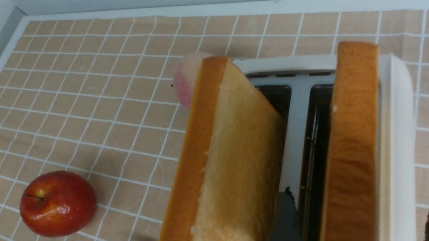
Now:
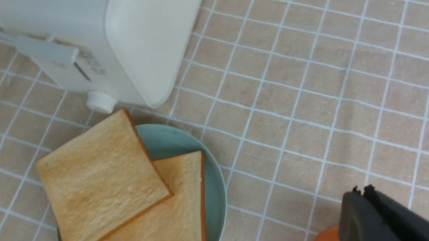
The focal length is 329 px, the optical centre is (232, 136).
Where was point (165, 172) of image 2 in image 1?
out of view
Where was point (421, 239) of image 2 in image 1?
on the gripper
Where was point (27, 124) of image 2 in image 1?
out of view
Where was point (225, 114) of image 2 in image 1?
out of view
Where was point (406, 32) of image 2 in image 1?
out of view
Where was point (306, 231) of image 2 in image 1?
out of view
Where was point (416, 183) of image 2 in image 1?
out of view
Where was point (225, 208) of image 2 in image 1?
out of view
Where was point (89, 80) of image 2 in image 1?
out of view
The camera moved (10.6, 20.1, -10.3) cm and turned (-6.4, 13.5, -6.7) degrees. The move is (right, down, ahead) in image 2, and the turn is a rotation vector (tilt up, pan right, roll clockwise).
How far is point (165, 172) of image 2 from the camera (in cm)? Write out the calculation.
Same point in image 1: out of view, so can't triangulate
Estimated depth ≈ 36.1 cm
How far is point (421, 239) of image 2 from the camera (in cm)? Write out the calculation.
Same point in image 1: it moves with the camera, so can't triangulate
Estimated depth ≈ 8.4 cm
